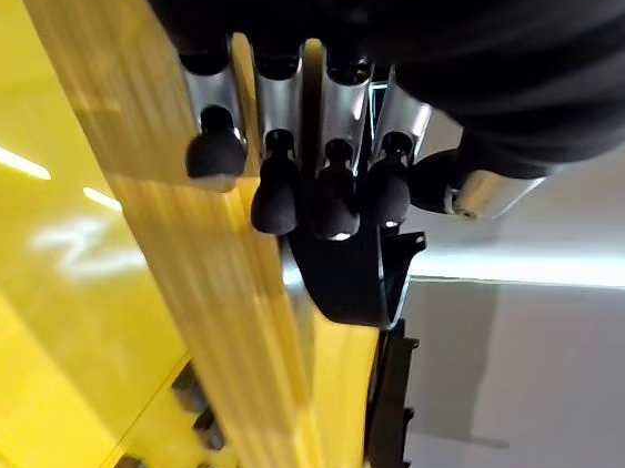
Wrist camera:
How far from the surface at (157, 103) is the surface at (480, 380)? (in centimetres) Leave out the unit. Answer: 119
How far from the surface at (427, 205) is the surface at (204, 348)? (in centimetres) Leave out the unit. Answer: 13
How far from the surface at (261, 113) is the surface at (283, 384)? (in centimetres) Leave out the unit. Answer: 14
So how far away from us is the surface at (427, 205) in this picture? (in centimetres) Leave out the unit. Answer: 11
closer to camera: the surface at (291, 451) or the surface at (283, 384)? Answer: surface at (283, 384)
